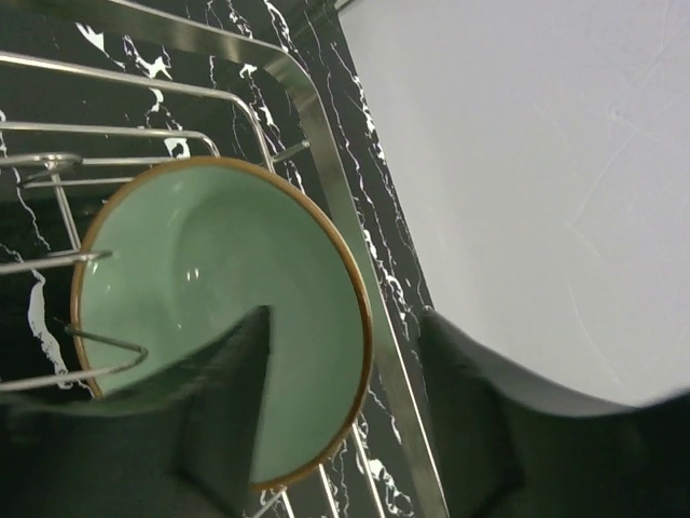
Query: Estimate the real-world distance between the spot at pixel (485, 158) and the spot at pixel (662, 278). Measure in cm. Number only.
Result: 21
Query: whats closer to the camera the spot at pixel (56, 389) or the spot at pixel (589, 78)
Result: spot at pixel (56, 389)
Query: which of the spot at pixel (485, 158) and the spot at pixel (667, 213) does the camera see from farther away
Result: spot at pixel (485, 158)
Query: Which is closest to the camera between the spot at pixel (191, 166) and the spot at pixel (662, 278)?
Result: spot at pixel (191, 166)
Query: Camera distance of the spot at pixel (292, 392)? Measure in cm. Number only.
Result: 15
Query: Checking: how far is the spot at pixel (667, 213) from the spot at pixel (589, 78)? Measure in cm. Number only.
Result: 14
Query: Quick check: how far is the spot at pixel (292, 392) from the spot at pixel (191, 166)? Measure in cm. Number only.
Result: 9
